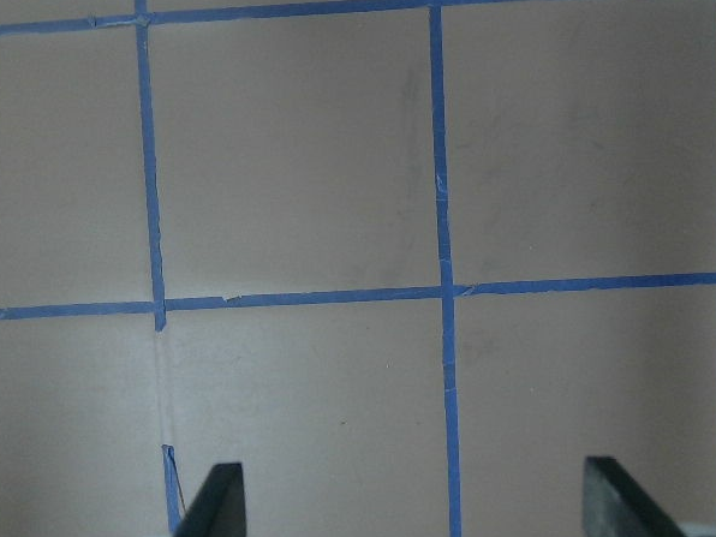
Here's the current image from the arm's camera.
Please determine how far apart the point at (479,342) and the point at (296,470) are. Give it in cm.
19.3 cm
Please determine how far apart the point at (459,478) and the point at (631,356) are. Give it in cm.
17.9 cm
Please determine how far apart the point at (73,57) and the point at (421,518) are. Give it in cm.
48.9 cm
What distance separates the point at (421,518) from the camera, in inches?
19.0 in
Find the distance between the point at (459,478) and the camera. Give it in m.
0.478 m
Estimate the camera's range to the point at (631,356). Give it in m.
0.465 m
